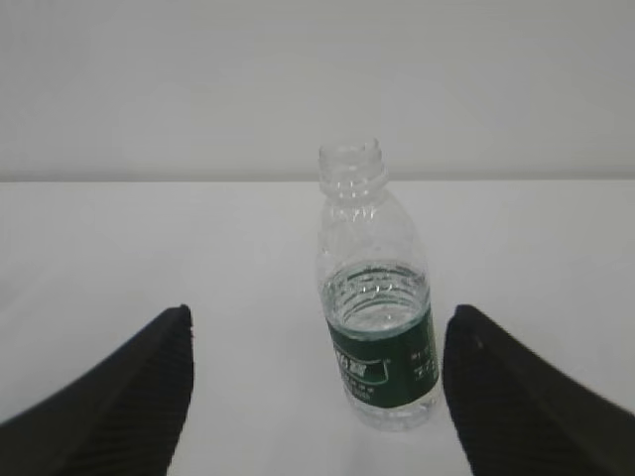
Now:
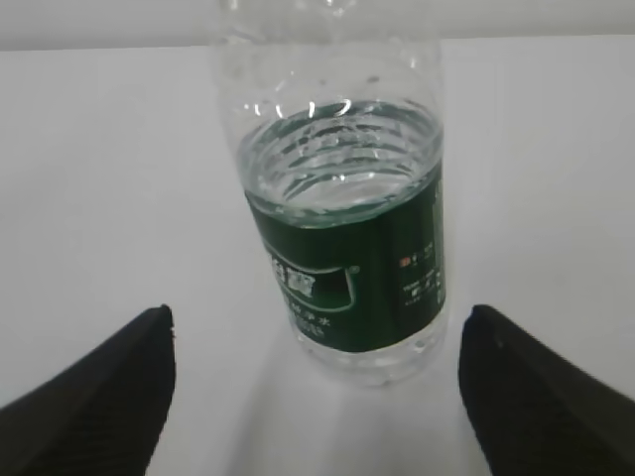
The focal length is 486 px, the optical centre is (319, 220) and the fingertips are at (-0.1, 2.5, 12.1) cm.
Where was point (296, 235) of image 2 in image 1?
[355, 343]
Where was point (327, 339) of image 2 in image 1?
[371, 400]
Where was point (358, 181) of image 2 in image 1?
[386, 310]
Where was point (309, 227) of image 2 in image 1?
[362, 340]
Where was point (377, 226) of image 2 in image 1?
[399, 338]
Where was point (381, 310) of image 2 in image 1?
[402, 383]
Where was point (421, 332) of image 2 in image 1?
[424, 397]
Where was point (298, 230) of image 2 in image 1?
[356, 341]
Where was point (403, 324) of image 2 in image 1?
[414, 392]
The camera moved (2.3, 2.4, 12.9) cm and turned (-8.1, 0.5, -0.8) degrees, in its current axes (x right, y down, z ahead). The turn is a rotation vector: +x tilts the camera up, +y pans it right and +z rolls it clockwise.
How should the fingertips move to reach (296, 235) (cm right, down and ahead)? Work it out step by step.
Match in image 1: (355, 343)
Lens distortion: small
Corrected for the turn = (355, 343) rotated by (8.1, -0.5, 0.8) degrees = (349, 272)
Parallax in x = 349 − 296 = 53 px
Pixels from centre = 349 − 319 = 30 px
Depth = (focal length × move right − pixels from centre × move ahead) / parallax = (486 × 2.3 − 30 × 12.9) / 53 = (1117.8 − 387) / 53 = 730.8 / 53 = 13.8 cm
Right of the camera = (x − centre x) × depth / focal length = (296 − 319) × 13.8 / 486 = -0.7 cm
Down from the camera = (y − centre y) × depth / focal length = (235 − 220) × 13.8 / 486 = 0.4 cm
From the fingertips = (right, down, depth) − fingertips = (-0.7, 0.4, 13.8) − (-0.1, 2.5, 12.1) = (-0.6, -2.1, 1.7) cm
Between the fingers? no
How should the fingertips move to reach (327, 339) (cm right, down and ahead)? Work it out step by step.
Match in image 1: (371, 400)
Lens distortion: small
Corrected for the turn = (371, 400) rotated by (8.1, -0.5, 0.8) degrees = (363, 326)
Parallax in x = 363 − 327 = 36 px
Pixels from centre = 363 − 319 = 44 px
Depth = (focal length × move right − pixels from centre × move ahead) / parallax = (486 × 2.3 − 44 × 12.9) / 36 = (1117.8 − 567.6) / 36 = 550.2 / 36 = 15.3 cm
Right of the camera = (x − centre x) × depth / focal length = (327 − 319) × 15.3 / 486 = 0.3 cm
Down from the camera = (y − centre y) × depth / focal length = (339 − 220) × 15.3 / 486 = 3.7 cm
From the fingertips = (right, down, depth) − fingertips = (0.3, 3.7, 15.3) − (-0.1, 2.5, 12.1) = (0.4, 1.2, 3.2) cm
Between the fingers? no
